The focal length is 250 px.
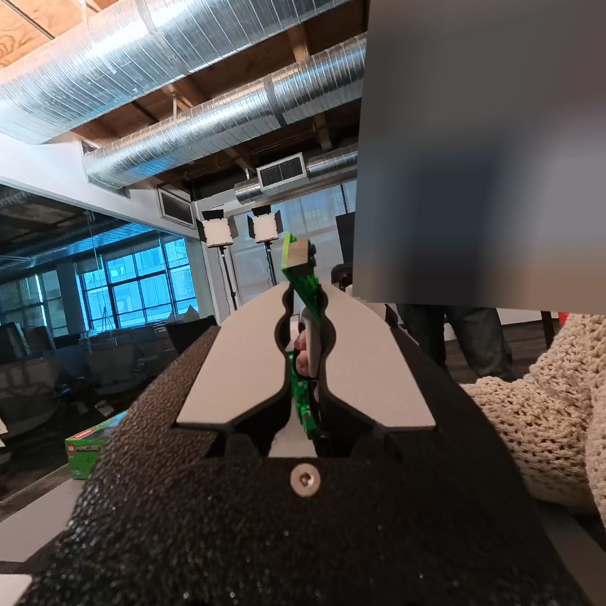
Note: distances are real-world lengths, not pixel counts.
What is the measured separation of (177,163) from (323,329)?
3379 millimetres

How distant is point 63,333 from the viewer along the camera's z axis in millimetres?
4459

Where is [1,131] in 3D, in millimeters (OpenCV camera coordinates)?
(-2462, -1403, 2076)

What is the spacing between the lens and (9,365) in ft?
8.140

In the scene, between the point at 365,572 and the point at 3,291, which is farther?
the point at 3,291

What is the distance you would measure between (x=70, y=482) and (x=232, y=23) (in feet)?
7.966

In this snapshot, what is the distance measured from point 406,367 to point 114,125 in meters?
4.272

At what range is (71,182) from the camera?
2534 mm

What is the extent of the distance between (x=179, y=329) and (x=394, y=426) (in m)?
1.571

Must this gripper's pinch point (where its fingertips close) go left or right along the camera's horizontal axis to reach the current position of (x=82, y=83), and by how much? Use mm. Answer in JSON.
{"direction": "left", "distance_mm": 1580}

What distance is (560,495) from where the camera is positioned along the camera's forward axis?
0.260 metres

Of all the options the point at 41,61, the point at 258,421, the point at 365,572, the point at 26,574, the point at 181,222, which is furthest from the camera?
the point at 181,222

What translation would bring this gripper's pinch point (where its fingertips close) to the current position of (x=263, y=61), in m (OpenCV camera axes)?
(-0.405, -2.437, 2.430)

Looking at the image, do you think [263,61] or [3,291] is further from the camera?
[3,291]

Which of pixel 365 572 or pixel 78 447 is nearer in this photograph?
pixel 365 572

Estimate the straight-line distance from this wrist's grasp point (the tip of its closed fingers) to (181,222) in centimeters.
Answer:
450.1

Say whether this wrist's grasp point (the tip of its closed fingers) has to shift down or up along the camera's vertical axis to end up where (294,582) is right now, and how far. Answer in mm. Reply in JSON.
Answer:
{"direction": "down", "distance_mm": 51}

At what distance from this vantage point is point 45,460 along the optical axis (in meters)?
2.184

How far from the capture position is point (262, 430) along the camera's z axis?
0.071 metres

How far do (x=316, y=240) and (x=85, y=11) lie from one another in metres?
3.305

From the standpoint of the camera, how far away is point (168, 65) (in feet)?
5.932

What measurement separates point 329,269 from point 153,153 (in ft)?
9.097

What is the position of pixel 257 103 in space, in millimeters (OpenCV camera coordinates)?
(-404, -1752, 2235)

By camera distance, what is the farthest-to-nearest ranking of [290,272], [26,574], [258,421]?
[26,574] → [290,272] → [258,421]

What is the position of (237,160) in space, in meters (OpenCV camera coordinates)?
(-0.941, -2.052, 3.654)

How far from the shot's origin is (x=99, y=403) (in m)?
2.969

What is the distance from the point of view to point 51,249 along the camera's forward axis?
13.580ft
